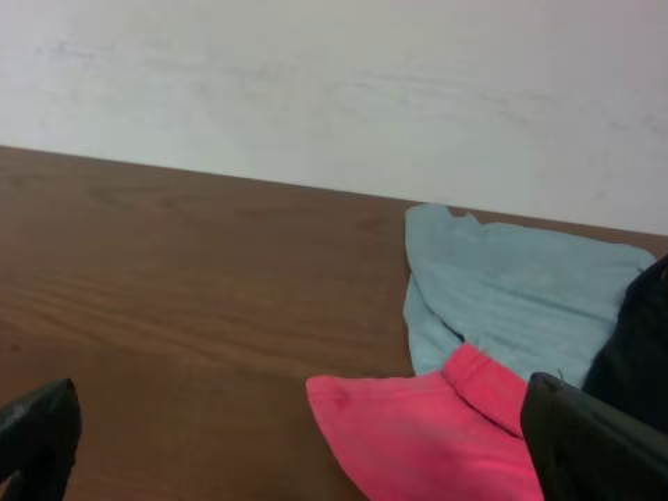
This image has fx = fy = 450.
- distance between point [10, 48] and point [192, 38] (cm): 25.7
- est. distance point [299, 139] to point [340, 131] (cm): 5.4
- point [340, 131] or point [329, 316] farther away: point [340, 131]
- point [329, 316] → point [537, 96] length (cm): 37.3
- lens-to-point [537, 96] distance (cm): 54.5
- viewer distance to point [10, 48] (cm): 56.0
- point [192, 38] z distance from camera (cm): 54.0
